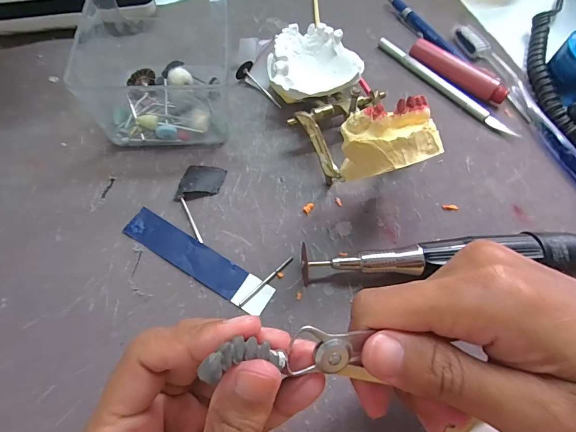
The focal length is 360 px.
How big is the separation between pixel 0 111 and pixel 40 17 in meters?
0.086

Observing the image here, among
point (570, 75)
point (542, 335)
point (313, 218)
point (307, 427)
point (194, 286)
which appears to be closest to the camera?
point (542, 335)

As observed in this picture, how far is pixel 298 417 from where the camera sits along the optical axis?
0.190 meters

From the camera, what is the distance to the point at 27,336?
0.199 meters

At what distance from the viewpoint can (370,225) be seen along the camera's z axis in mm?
246

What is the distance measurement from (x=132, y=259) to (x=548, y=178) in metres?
0.301

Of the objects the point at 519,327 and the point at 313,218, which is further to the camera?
the point at 313,218

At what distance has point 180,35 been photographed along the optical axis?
311 millimetres

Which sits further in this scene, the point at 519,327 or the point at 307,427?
the point at 307,427

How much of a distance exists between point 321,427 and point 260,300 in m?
0.074

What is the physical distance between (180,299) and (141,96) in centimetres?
15.2

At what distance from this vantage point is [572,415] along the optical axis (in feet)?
0.359

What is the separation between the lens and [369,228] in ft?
0.803

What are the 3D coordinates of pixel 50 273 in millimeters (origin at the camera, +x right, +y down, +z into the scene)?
(-144, 35, 216)

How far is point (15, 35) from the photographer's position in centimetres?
30.2

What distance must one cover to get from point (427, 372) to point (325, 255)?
4.50 inches

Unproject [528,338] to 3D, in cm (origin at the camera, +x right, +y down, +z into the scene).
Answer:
(7.5, 3.8, 11.4)

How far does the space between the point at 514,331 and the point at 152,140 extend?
0.237 metres

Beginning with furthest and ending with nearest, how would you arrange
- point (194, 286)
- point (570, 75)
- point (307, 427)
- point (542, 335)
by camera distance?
1. point (570, 75)
2. point (194, 286)
3. point (307, 427)
4. point (542, 335)

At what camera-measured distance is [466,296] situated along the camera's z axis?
12.3 centimetres

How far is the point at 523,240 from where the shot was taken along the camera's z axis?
0.225 m

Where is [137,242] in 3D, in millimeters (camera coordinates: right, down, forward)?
(-96, 17, 227)

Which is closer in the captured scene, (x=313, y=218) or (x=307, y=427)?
(x=307, y=427)
